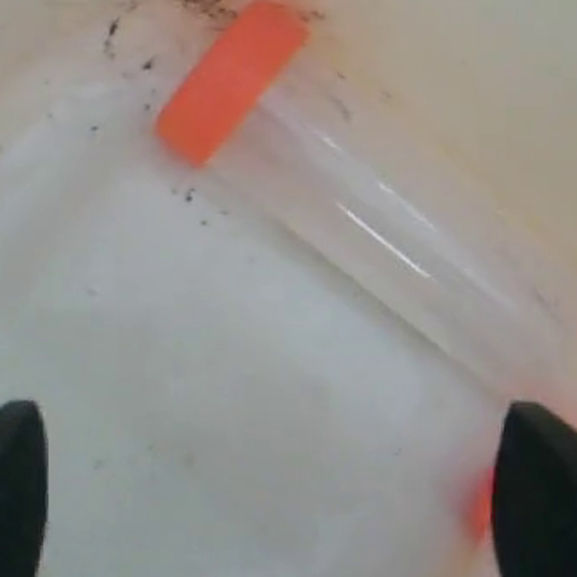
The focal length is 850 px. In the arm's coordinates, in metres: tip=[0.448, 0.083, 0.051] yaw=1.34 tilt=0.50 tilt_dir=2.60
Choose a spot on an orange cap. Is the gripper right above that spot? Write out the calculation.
Orange cap: pixel (255, 47)
Spot straight below the gripper: (230, 423)
Gap right in the image: about 0.001 m
Gap up in the image: about 0.074 m
Image right, in the arm's axes = (cos(yaw), sin(yaw)) = (cos(1.34), sin(1.34)) = (0.229, 0.973)
Image up, in the arm's axes = (-sin(yaw), cos(yaw)) = (-0.973, 0.229)
Move = gap right * image right + gap up * image up = 0.001 * (0.229, 0.973) + 0.074 * (-0.973, 0.229) = (-0.072, 0.018) m
Target = tip + move = (0.448, 0.083) + (-0.072, 0.018) = (0.376, 0.101) m
Distance to move = sqrt((-0.072)^2 + 0.018^2) = 0.074 m
Lined up (within 0.02 m)? 0.074 >= 0.02, so no
